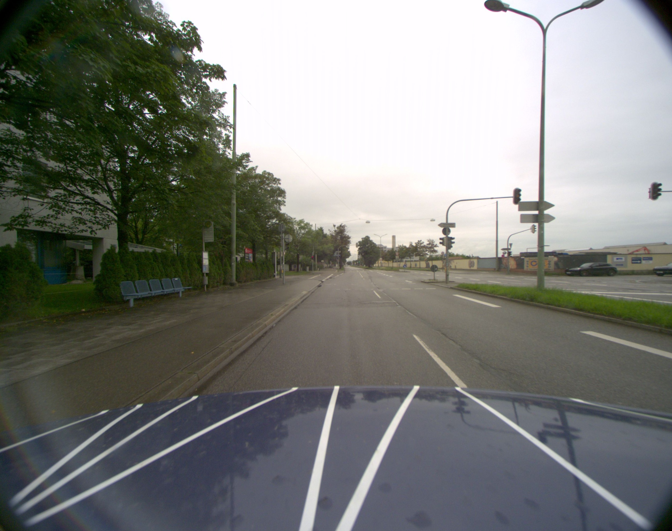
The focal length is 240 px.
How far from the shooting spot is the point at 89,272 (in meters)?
18.7

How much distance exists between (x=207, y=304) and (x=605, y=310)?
39.4 feet

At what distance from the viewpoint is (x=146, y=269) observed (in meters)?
8.15

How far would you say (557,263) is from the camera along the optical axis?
1202 inches

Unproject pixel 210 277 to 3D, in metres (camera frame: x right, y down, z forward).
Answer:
(-6.43, 0.45, 11.98)

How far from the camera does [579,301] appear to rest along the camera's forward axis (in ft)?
22.2

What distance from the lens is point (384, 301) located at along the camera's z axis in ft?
33.1

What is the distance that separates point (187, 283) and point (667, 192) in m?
27.3

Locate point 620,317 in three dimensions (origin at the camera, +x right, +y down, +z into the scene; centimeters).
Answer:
(644, 112, 538)

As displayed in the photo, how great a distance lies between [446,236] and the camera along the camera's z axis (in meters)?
16.1

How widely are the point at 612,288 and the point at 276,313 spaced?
18.4m

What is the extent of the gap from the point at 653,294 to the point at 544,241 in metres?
7.81

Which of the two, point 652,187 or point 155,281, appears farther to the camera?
point 652,187

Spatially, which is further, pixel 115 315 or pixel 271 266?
pixel 271 266

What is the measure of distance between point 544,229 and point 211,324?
1124 centimetres

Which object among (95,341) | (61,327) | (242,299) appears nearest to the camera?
(95,341)

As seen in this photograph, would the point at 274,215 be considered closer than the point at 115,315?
No

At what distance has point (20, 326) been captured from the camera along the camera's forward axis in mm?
5139

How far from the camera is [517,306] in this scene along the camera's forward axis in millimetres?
8240

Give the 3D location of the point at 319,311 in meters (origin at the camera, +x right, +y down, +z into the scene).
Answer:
(-0.64, 1.58, 8.61)

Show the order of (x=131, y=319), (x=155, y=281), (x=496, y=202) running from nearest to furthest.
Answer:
(x=131, y=319), (x=155, y=281), (x=496, y=202)

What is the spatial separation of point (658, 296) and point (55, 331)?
21.0 metres

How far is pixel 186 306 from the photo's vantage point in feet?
28.4
